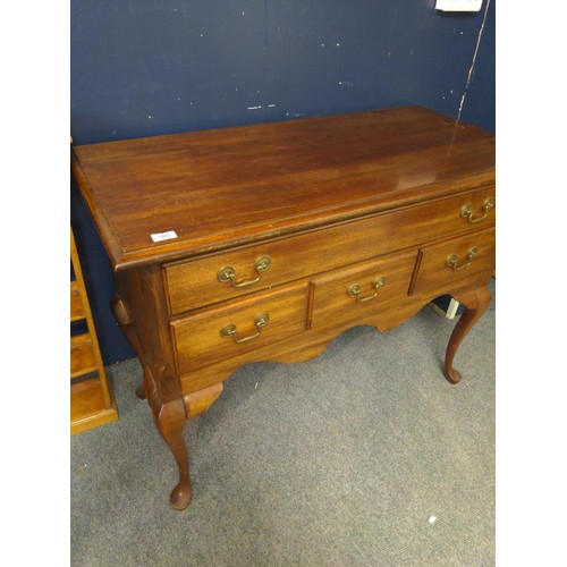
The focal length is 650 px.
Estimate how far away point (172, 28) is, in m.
1.778
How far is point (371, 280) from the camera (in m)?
1.691
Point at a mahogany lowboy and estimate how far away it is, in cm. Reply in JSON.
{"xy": [284, 244], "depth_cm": 147.0}
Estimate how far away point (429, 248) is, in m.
1.739
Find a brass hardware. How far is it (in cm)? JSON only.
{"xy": [231, 273], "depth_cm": 143.8}
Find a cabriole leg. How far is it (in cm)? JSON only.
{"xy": [465, 326], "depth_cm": 216.2}
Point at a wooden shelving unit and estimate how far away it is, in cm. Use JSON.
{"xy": [86, 361], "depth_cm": 198.0}
